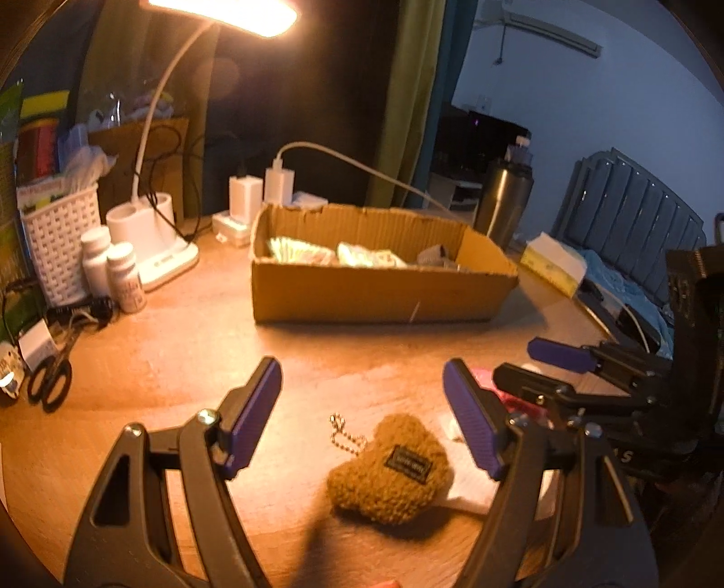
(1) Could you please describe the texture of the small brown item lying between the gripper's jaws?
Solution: Fuzzy and curly
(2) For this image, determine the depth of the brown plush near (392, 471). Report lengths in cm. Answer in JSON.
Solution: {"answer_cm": 12.0}
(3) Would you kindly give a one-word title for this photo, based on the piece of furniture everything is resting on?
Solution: Tabletop
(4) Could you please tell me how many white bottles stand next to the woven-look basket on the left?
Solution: Two white bottles
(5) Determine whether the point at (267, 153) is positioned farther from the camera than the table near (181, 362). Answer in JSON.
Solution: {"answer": true}
